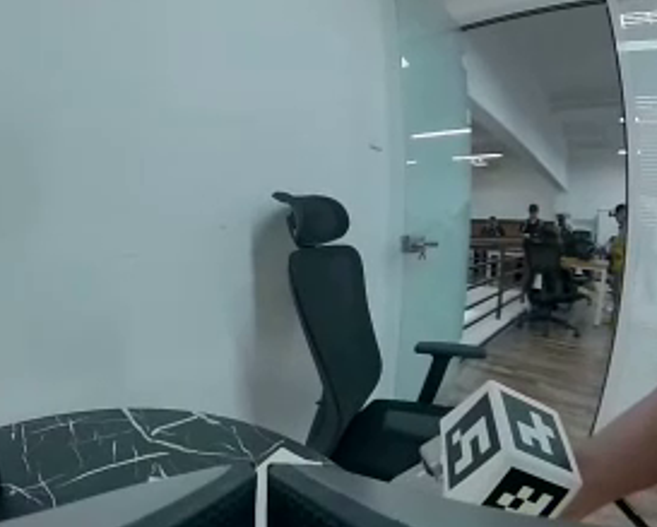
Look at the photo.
* **point (422, 374)/point (395, 520) farther from lens:** Point (422, 374)
* **point (97, 376) observed depth:** 73 centimeters
* **depth to point (152, 472):** 46 centimeters
